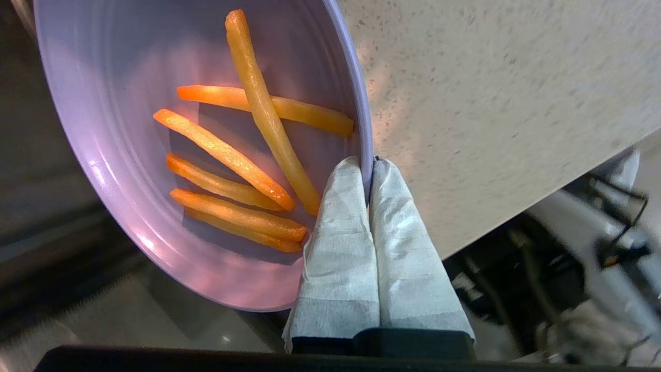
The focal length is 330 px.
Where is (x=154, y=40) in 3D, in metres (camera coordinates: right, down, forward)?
(-0.098, -0.079, 0.178)

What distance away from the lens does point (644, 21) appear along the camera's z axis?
7.04 inches

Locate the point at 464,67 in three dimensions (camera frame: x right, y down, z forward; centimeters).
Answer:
(8.6, -8.0, 22.1)

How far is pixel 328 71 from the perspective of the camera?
136 millimetres

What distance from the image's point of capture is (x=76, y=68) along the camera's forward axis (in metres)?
0.18

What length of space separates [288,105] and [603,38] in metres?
0.18

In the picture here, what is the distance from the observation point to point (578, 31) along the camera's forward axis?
0.19m

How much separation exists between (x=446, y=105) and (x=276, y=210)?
0.474 feet

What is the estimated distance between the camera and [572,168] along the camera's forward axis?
8.66 inches

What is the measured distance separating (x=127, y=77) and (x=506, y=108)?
0.772ft

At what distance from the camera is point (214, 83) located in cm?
17.9

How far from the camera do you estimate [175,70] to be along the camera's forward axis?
18.4 cm

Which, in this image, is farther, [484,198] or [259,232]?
[484,198]

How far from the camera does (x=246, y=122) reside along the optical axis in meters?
0.18

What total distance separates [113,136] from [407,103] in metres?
0.20

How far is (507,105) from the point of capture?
0.22 metres

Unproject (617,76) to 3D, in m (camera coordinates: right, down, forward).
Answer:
(0.162, -0.064, 0.192)

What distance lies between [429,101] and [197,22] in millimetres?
156

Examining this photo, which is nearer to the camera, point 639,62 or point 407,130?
point 639,62

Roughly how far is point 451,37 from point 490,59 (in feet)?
0.09

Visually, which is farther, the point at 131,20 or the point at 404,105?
the point at 404,105
